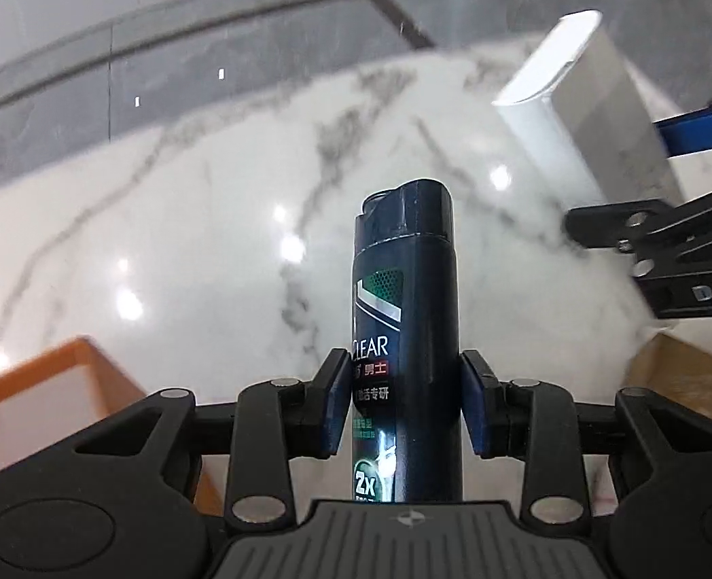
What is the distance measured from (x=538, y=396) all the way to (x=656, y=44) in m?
1.62

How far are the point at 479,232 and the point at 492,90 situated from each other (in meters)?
0.16

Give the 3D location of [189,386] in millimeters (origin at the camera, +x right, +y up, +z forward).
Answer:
(-93, -55, 272)

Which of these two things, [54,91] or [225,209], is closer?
[225,209]

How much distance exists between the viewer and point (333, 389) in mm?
115

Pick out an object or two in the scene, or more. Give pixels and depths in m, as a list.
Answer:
- white marble table (136, 264): 0.314 m

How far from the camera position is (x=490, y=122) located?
0.38 m

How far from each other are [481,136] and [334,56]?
2.881 ft

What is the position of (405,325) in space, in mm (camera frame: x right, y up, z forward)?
(13, -10, 136)

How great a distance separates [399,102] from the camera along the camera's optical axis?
396mm

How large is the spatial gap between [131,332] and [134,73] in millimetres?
1077

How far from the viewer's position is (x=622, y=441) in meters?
0.08

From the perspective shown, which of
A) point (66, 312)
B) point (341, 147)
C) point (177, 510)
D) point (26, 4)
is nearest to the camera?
point (177, 510)

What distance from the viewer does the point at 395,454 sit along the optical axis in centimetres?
12.8

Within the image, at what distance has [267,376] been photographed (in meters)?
0.28

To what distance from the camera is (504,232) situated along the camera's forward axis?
325mm

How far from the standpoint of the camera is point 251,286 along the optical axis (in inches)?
12.05

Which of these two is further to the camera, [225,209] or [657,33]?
[657,33]
